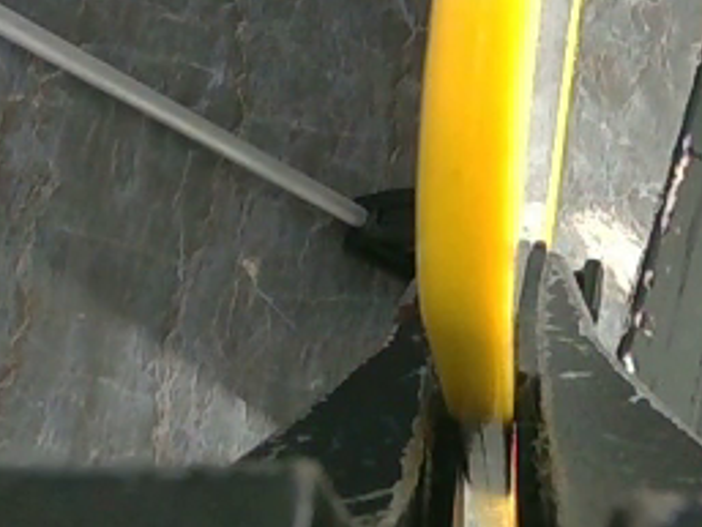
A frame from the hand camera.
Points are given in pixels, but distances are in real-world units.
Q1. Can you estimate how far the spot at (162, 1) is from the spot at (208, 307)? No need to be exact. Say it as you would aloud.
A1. Six centimetres.

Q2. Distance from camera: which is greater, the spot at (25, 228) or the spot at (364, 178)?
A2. The spot at (364, 178).

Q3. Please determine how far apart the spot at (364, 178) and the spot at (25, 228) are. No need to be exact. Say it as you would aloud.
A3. Eight centimetres.

